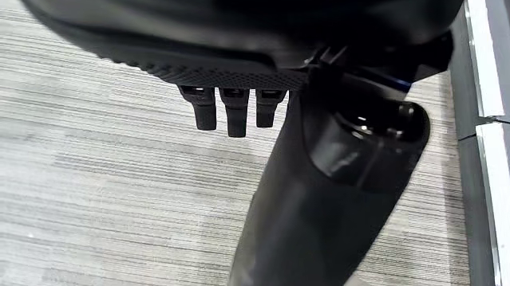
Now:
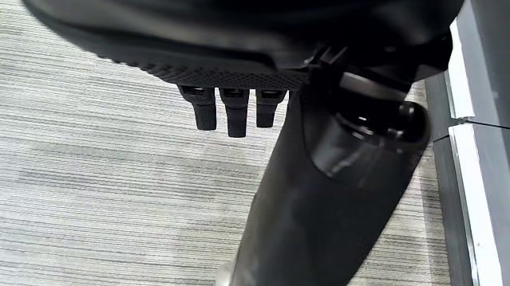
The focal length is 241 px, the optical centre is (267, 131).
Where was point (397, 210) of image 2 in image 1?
[418, 208]
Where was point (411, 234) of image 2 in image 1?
[431, 233]
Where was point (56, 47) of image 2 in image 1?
hidden
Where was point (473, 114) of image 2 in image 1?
[503, 113]
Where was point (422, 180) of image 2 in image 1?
[445, 179]
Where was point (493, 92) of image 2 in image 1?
out of view
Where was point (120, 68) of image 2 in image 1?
hidden
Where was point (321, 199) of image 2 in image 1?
on the gripper
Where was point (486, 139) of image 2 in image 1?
out of view
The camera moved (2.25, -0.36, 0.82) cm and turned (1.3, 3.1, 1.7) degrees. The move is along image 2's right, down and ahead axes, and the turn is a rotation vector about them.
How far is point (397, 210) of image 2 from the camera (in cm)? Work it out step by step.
Match in image 1: (418, 208)
Lens distortion: small
With the camera's turn undone = (418, 208) rotated by (-1.3, -3.1, -1.7) degrees = (404, 207)
Parallax in x = 404 - 397 = 7 px, too small to triangulate
Depth ≈ 62.6 cm
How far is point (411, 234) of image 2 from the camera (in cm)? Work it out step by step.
Match in image 1: (431, 233)
Lens distortion: small
With the camera's turn undone = (431, 233) rotated by (-1.3, -3.1, -1.7) degrees = (417, 231)
Parallax in x = 417 - 411 = 6 px, too small to triangulate
Depth ≈ 61.2 cm
